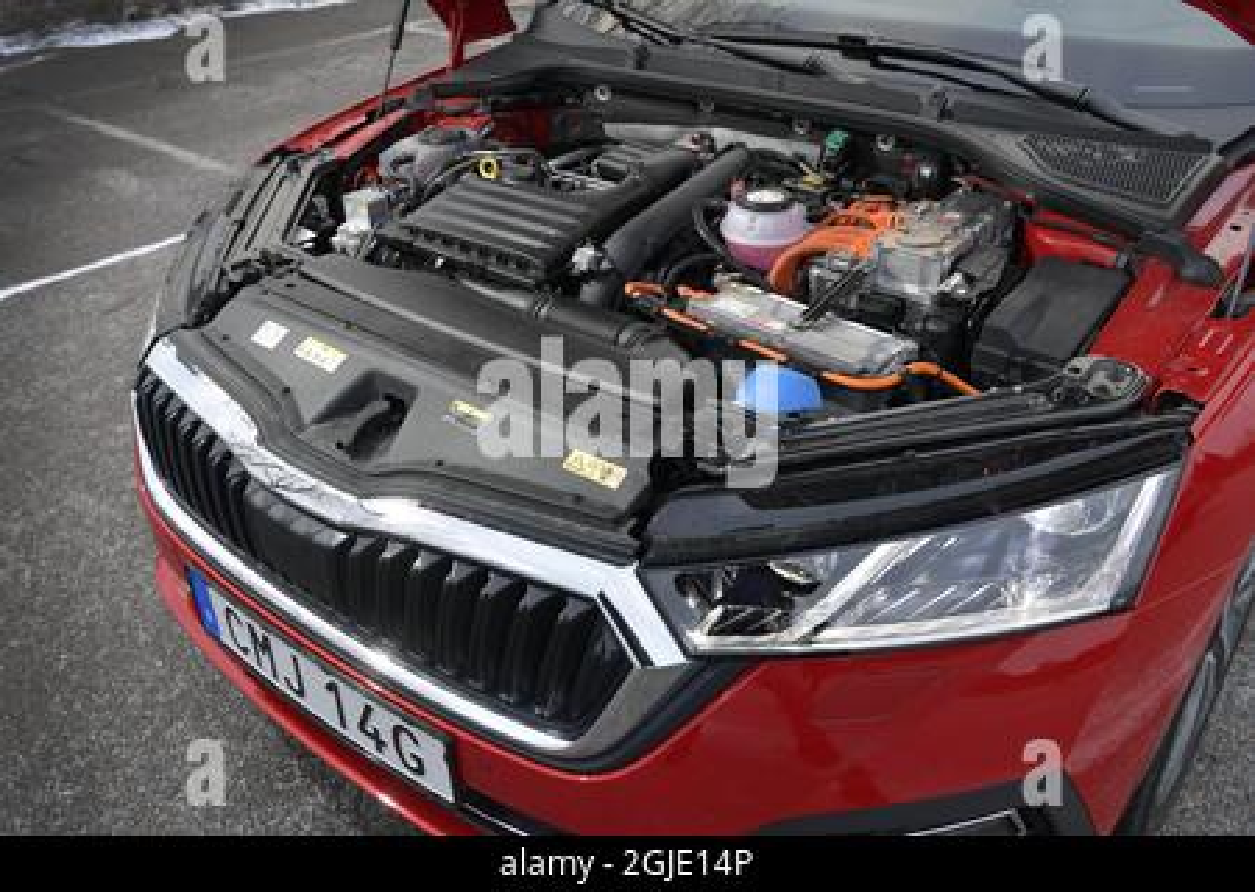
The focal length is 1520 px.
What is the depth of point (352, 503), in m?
1.75
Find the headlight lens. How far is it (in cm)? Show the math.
Position in the image: (927, 578)
Edges: (676, 623), (1155, 539)
Span in the image = √((1155 - 676)² + (623 - 539)²) = 486 px
Actual span ≈ 50.9 cm
Depth = focal length × actual span / span in the image = 1520 × 50.9 / 486 = 159.2 cm
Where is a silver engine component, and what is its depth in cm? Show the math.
Position in the image: (801, 338)
Edges: (690, 302), (910, 360)
Span in the image = √((910 - 690)² + (360 - 302)²) = 228 px
Actual span ≈ 28.9 cm
Depth = focal length × actual span / span in the image = 1520 × 28.9 / 228 = 192.7 cm
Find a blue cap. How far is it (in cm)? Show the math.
Position in the image: (779, 391)
Edges: (737, 391), (821, 394)
Span in the image = √((821 - 737)² + (394 - 391)²) = 84 px
Actual span ≈ 9.9 cm
Depth = focal length × actual span / span in the image = 1520 × 9.9 / 84 = 179.1 cm
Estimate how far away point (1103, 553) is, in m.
1.60
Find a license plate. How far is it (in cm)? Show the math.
Position in the image: (327, 695)
Edges: (188, 575), (453, 787)
Span in the image = √((453 - 188)² + (787 - 575)²) = 339 px
Actual span ≈ 40.6 cm
Depth = focal length × actual span / span in the image = 1520 × 40.6 / 339 = 182.0 cm
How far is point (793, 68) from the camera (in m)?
2.30
